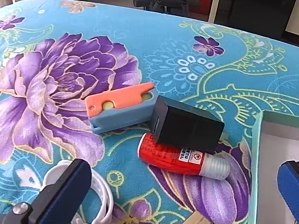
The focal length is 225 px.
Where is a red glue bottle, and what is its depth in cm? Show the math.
Position in the image: (178, 157)
Endpoints: (138, 145), (228, 175)
Apparent size = √((228 - 138)² + (175 - 145)²) = 95 px
Actual size ≈ 7.7 cm
Depth = focal length × actual size / apparent size = 225 × 7.7 / 95 = 18.2 cm
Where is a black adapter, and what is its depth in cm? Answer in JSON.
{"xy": [188, 126], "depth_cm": 16.7}
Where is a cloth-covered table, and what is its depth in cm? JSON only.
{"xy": [32, 75], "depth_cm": 22.8}
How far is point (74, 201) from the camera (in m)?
0.086
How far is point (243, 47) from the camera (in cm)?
31.7
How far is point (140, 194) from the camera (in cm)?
15.9
